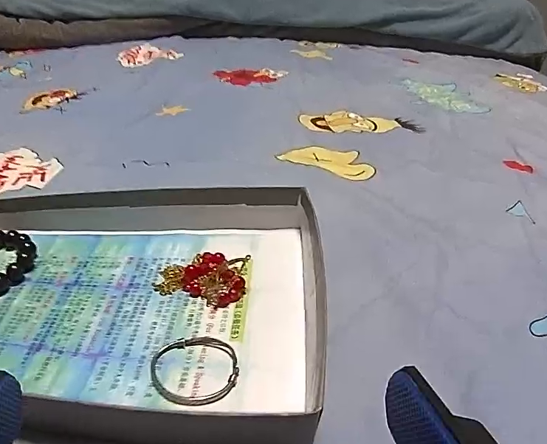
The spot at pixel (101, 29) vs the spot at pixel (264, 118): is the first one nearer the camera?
no
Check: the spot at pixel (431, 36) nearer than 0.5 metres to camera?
no
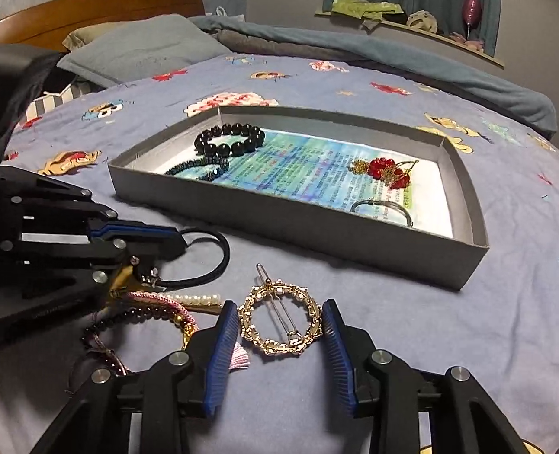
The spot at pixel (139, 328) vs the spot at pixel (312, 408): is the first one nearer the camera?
no
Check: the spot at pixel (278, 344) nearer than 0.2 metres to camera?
yes
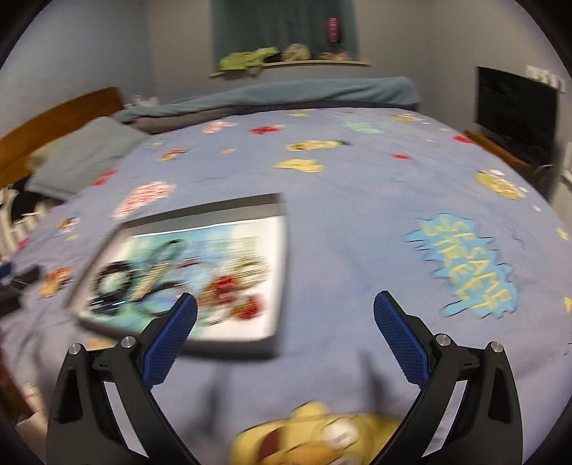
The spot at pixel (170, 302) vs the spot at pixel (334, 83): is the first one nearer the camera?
yes
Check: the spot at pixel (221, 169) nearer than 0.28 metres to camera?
no
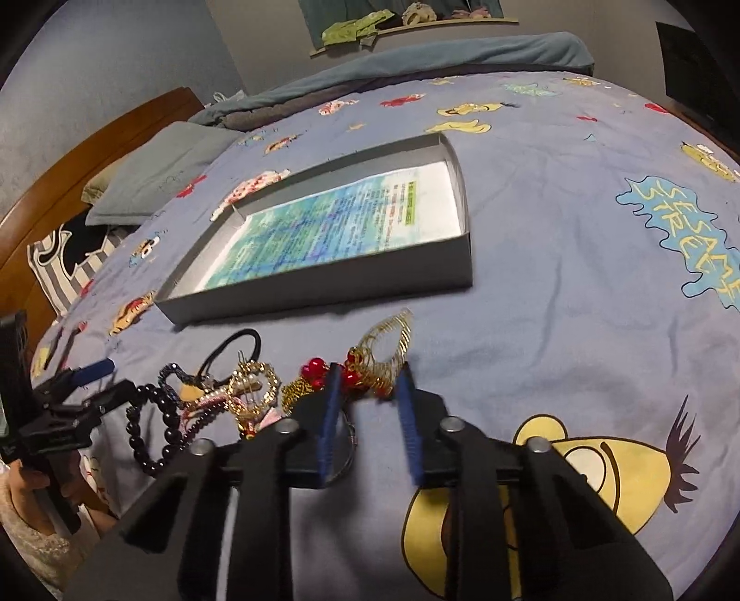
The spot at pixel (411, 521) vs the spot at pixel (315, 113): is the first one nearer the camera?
yes
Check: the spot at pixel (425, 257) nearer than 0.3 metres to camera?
yes
